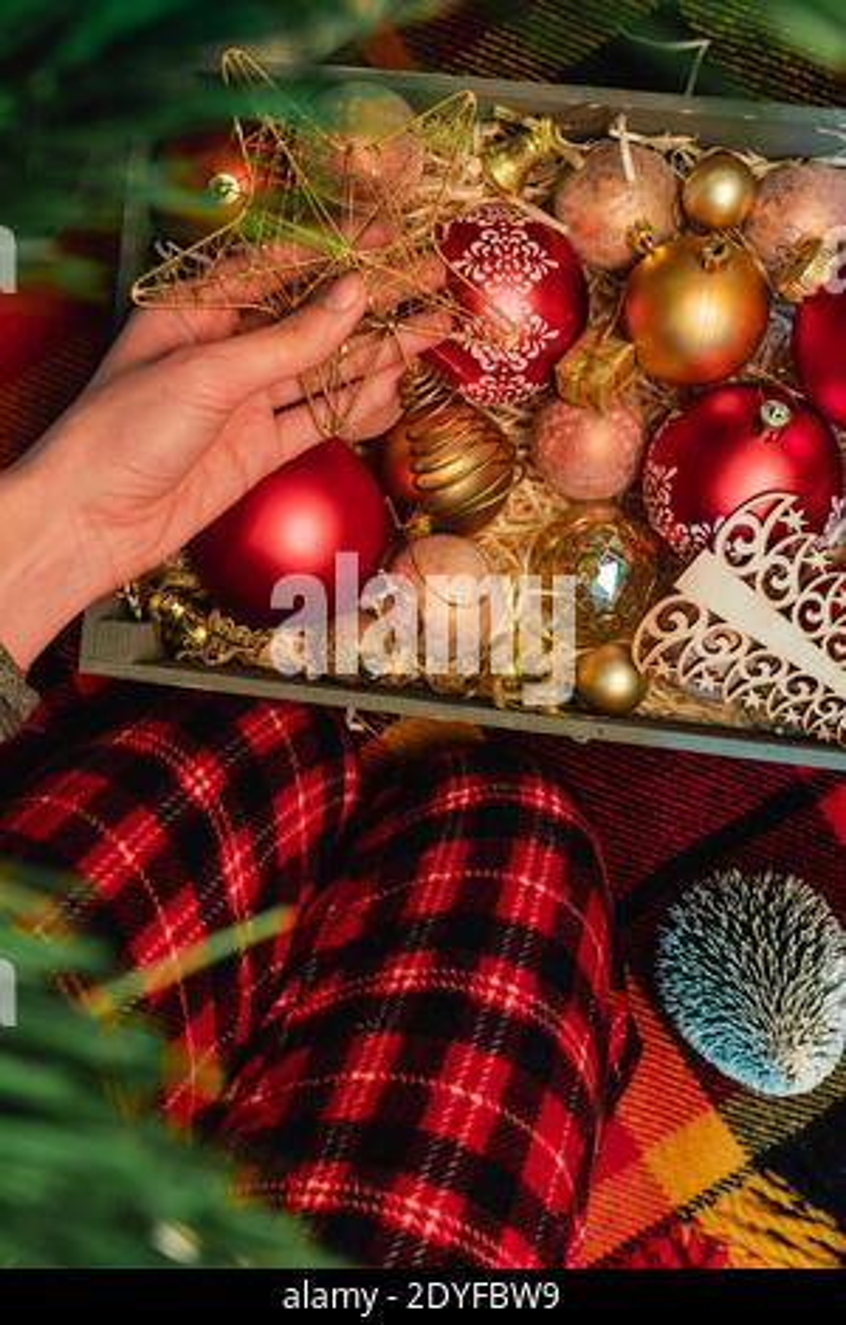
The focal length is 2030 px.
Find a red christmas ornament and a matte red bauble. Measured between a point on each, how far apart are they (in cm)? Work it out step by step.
Red christmas ornament: at (294, 531), depth ≈ 83.7 cm
Matte red bauble: at (509, 303), depth ≈ 82.8 cm
Gap in the image plane ≈ 12.8 cm
Depth gap = 83.7 - 82.8 = 0.9 cm
Straight-line distance = √(gap in the image plane² + depth gap²) = √(12.8² + 0.9²) = 12.8 cm
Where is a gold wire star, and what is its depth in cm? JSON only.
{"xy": [328, 226], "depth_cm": 79.9}
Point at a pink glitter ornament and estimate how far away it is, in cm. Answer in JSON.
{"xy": [587, 449], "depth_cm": 84.8}
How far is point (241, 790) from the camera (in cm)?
89.3
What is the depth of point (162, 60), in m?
0.438
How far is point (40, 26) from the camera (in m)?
0.434
